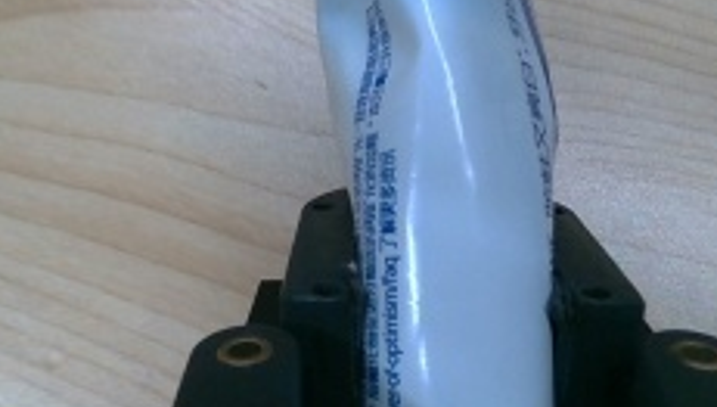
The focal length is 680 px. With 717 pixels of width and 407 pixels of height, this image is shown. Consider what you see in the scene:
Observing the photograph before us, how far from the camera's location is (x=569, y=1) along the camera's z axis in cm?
14.4

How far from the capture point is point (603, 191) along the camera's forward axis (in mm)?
133

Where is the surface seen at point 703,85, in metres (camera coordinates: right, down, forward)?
(0.071, -0.024, 0.138)

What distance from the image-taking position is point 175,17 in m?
0.148

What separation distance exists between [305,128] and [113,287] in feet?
0.162

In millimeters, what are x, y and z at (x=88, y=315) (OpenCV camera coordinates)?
(-53, 22, 132)

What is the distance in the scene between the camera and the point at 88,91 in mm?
145

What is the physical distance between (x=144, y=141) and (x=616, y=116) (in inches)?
3.82

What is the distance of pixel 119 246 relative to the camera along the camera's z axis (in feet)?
0.445

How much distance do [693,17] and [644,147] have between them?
32mm

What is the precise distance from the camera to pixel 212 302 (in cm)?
13.2

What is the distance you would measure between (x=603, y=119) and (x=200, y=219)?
0.084 meters

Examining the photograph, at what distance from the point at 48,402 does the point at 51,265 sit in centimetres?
2.6

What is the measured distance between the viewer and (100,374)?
12.9cm

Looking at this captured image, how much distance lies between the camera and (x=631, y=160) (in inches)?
5.29

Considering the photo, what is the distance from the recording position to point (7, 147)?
143mm

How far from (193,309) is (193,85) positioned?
4.7 centimetres

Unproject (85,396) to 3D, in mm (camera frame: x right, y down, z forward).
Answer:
(-52, 37, 128)
